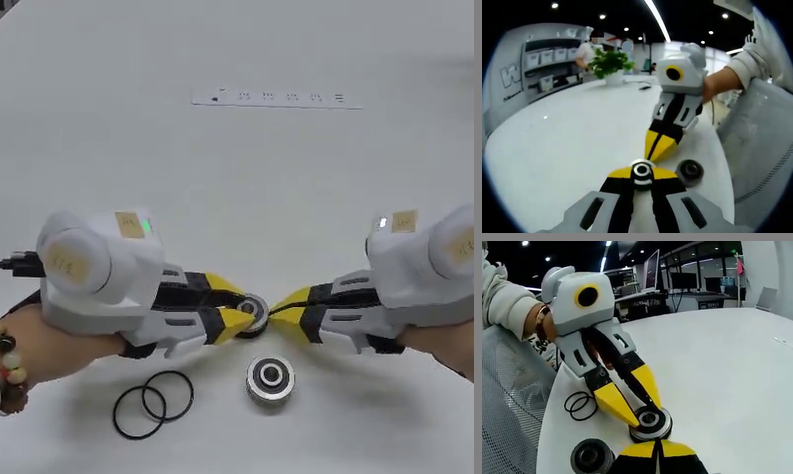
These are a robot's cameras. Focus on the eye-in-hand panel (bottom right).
### Is the wheel at pixel 650,421 more distant from the camera than 240mm? Reply YES or NO.
NO

### How far is it from the spot at 680,327 over to the wheel at pixel 650,421?
About 368mm

### Tell me how far into the scene the spot at 682,262 sits, measured from the camera.
About 3883mm

### Ranking the spot at 617,395 and the spot at 674,301 by distance from the camera, which comes out farther?
The spot at 674,301

### how far is the spot at 695,303 from the spot at 674,301 in real life
About 387mm

### how much farther is the spot at 695,303 compared to the spot at 680,327
About 1474mm

### At what distance from the camera does the spot at 737,328 appear?
About 370mm

